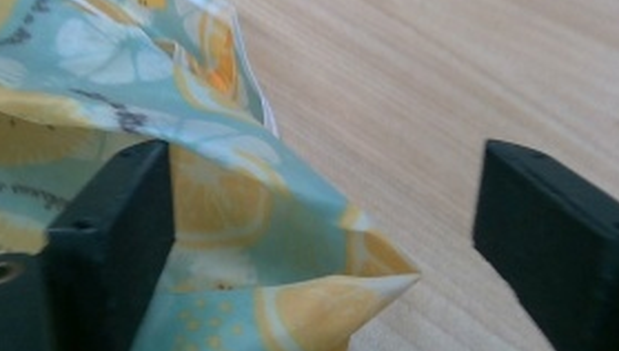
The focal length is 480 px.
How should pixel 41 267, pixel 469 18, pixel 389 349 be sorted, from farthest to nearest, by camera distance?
pixel 469 18 → pixel 389 349 → pixel 41 267

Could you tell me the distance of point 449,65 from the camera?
0.20m

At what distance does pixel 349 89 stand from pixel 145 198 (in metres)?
0.12

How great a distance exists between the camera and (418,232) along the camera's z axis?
16.2cm

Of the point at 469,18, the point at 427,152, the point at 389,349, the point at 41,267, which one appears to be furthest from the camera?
the point at 469,18

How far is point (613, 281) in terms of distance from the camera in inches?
2.75

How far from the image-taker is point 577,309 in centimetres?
7.5

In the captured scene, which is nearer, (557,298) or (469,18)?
(557,298)

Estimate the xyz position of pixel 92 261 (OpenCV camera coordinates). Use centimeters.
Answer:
(-3.0, 1.2, 6.5)

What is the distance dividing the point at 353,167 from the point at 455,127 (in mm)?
43

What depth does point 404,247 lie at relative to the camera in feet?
0.52

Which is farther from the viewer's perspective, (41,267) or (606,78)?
(606,78)

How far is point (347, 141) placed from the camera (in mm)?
177

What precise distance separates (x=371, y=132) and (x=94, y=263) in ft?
0.42

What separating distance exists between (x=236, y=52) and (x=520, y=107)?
11.2cm

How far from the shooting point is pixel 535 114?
0.610 feet

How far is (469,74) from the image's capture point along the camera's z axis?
0.19 meters

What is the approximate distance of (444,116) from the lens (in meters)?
0.18

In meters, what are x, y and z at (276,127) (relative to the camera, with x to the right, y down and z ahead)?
(-0.012, -0.018, 0.176)

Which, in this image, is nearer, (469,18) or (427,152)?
(427,152)

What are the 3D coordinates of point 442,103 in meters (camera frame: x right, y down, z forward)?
(0.051, -0.028, 0.187)

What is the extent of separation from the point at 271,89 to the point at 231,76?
0.053ft

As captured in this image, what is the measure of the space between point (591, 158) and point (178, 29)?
0.531 ft
